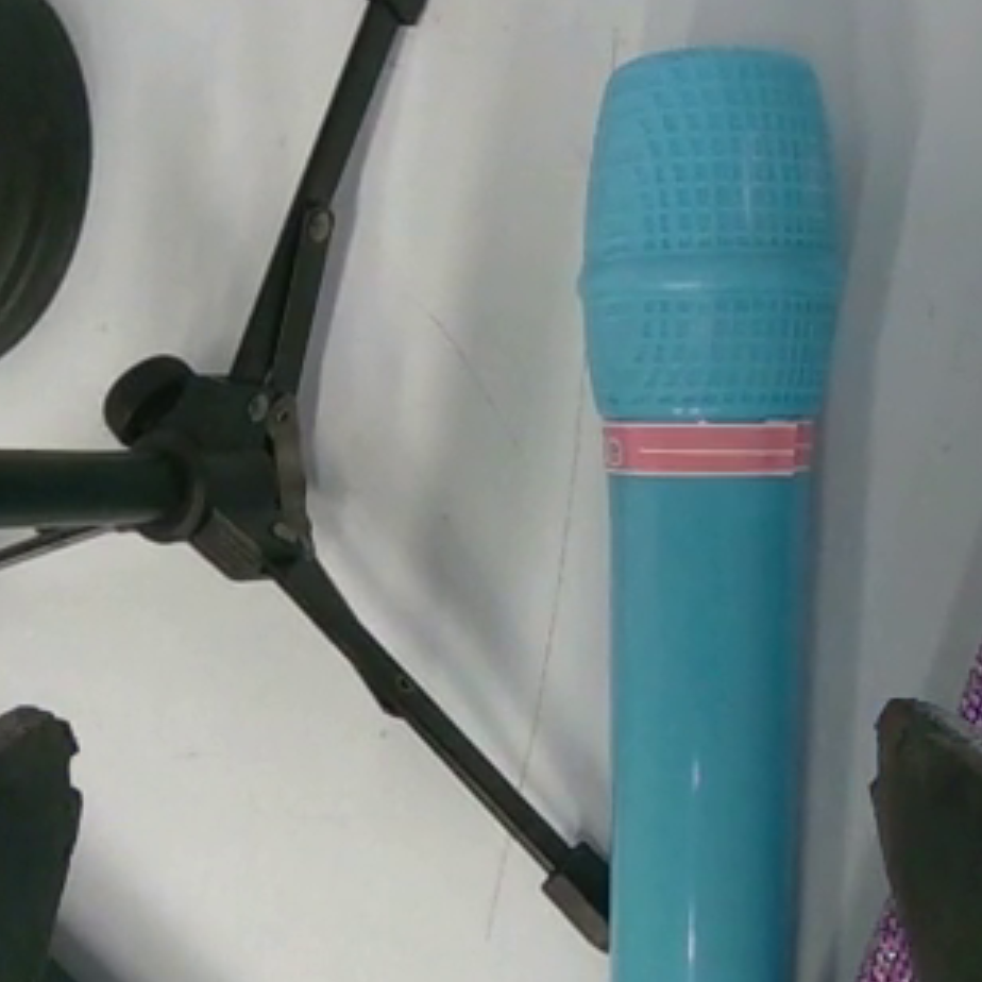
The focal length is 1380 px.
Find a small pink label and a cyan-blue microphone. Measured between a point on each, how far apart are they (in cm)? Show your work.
Small pink label: at (648, 447), depth ≈ 23.2 cm
Cyan-blue microphone: at (715, 240), depth ≈ 22.0 cm
Difference across the image ≈ 3.4 cm
Depth difference = 23.2 - 22.0 = 1.2 cm
Total distance = √(difference across the image² + depth difference²) = √(3.4² + 1.2²) = 3.6 cm
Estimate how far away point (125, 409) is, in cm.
28.8
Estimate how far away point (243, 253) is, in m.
0.318
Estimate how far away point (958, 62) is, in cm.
24.0
